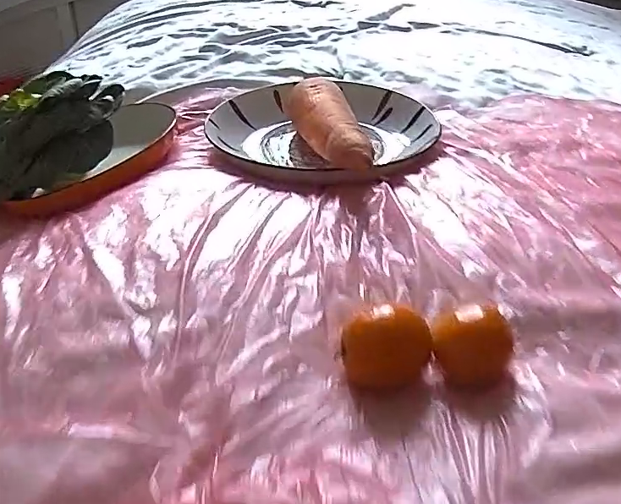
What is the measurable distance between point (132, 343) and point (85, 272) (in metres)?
0.068

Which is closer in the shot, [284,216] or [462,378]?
[462,378]

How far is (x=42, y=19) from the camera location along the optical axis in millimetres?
1671

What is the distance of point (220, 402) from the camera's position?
212 millimetres

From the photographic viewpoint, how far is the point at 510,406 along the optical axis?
208 millimetres

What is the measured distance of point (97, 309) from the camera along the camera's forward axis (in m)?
0.253

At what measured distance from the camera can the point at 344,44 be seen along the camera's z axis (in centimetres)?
68.0

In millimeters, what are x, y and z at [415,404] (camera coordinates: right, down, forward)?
(46, 65, 215)

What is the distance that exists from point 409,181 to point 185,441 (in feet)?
0.780

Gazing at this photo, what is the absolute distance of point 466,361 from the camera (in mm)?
218

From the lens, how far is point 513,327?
24.3 centimetres

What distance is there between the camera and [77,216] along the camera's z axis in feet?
1.104

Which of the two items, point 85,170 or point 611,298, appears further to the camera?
point 85,170

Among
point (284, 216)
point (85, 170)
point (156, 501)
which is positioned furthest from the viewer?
point (85, 170)

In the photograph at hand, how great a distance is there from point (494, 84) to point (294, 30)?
13.72 inches

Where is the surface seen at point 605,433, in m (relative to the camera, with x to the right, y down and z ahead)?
(0.129, 0.073, 0.190)

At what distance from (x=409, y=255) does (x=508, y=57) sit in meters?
0.495

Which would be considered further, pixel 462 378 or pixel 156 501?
pixel 462 378

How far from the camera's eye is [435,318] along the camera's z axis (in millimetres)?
248

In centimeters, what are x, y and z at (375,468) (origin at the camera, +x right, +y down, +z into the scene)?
(2.5, 8.4, 18.9)

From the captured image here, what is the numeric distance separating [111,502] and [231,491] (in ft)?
0.161

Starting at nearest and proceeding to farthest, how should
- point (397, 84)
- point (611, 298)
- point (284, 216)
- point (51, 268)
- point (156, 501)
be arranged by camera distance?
point (156, 501), point (611, 298), point (51, 268), point (284, 216), point (397, 84)

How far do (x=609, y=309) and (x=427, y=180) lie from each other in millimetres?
157
